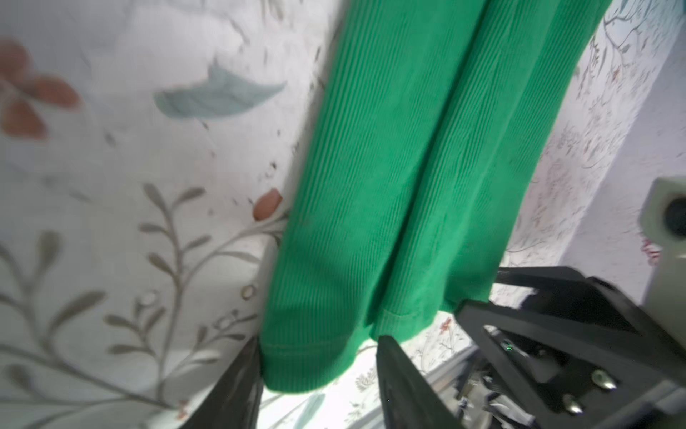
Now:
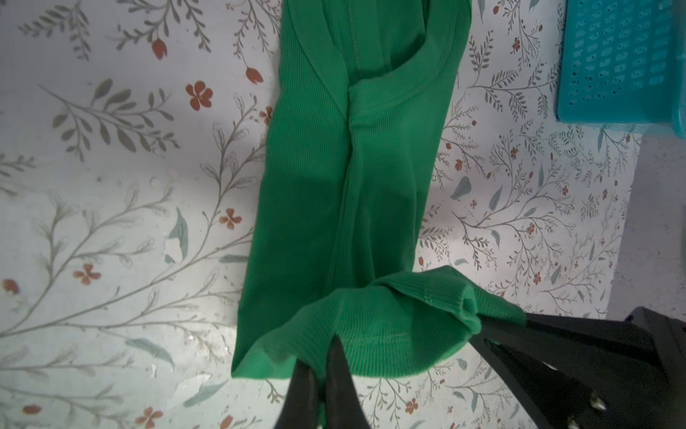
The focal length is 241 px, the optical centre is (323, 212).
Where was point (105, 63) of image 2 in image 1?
out of view
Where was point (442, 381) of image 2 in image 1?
hidden
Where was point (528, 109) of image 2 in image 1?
out of view
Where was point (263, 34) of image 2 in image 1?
out of view
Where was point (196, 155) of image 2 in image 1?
out of view
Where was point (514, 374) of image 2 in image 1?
moved
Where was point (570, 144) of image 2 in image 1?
out of view
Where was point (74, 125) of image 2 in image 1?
out of view
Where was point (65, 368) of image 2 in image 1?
out of view
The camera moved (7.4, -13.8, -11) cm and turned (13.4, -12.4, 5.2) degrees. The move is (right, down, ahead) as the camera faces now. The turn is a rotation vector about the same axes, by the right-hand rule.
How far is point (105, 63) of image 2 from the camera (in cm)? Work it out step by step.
Same point in image 1: out of view, so can't triangulate
Depth by eye ≈ 13.9 cm
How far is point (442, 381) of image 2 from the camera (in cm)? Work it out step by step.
Same point in image 1: hidden, so can't triangulate
Depth by eye ≈ 28.6 cm
